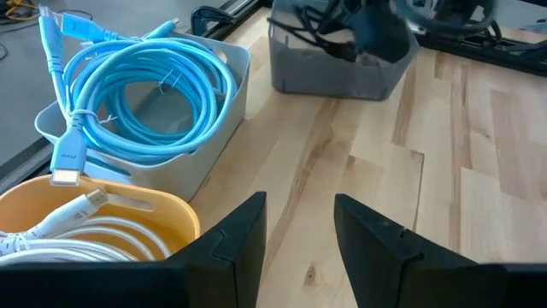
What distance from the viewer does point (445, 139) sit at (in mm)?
368

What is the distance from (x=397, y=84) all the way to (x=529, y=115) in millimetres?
207

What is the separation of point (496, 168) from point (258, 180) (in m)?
0.294

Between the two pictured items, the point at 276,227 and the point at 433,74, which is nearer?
the point at 276,227

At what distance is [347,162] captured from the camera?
332 millimetres

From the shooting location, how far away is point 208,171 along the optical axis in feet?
1.020

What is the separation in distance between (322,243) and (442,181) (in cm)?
16.8

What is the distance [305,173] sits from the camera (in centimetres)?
32.0

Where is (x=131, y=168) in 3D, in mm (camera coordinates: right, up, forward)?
(-110, -9, 210)

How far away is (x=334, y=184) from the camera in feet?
1.025

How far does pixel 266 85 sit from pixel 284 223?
0.226m

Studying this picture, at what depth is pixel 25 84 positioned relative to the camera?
165.6 cm

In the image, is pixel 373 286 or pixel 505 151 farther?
pixel 505 151

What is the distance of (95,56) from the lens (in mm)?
262

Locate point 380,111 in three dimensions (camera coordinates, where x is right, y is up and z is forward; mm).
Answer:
(150, 65, 396)

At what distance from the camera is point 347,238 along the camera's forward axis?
0.090 meters

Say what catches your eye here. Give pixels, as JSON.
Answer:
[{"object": "white cable", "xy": [59, 231]}, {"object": "white bin", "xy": [220, 139]}, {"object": "coiled light-blue cable", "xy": [150, 94]}]

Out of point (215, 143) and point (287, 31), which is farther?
point (287, 31)
